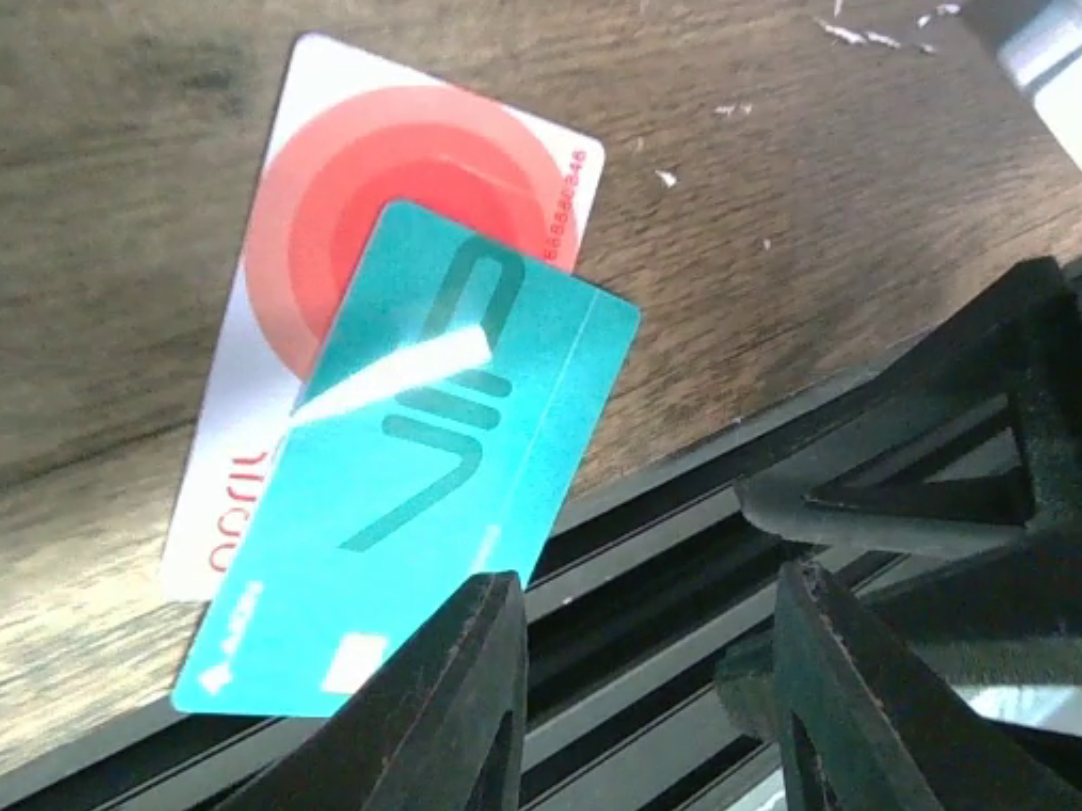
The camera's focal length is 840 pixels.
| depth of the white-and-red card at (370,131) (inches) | 5 |
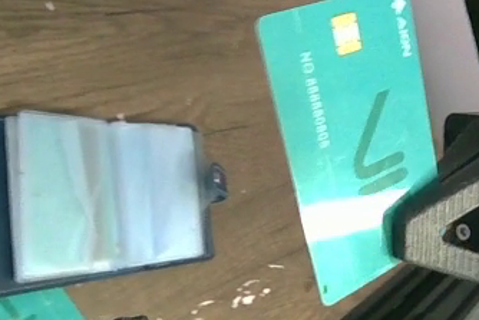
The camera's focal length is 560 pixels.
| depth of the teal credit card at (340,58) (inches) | 6 |
